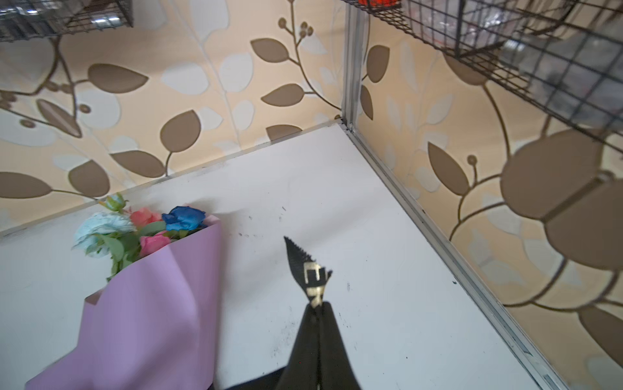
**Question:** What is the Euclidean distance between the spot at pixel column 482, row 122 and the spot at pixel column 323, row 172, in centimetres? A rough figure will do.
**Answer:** ~31 cm.

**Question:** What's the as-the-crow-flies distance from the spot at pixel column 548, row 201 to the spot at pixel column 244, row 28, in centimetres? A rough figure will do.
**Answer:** ~55 cm.

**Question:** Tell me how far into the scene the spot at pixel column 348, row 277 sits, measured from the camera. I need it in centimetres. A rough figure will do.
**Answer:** ~38 cm.

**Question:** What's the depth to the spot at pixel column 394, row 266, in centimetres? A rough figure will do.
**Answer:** ~38 cm.

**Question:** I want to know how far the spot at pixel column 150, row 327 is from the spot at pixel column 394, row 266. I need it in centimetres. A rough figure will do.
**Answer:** ~36 cm.

